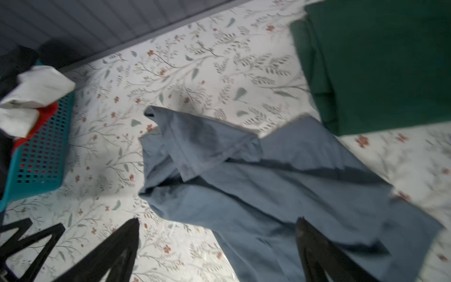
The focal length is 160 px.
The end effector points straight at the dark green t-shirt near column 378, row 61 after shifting 22.5 cm to the right and 7.7 cm up.
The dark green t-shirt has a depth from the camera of 21.8 cm.
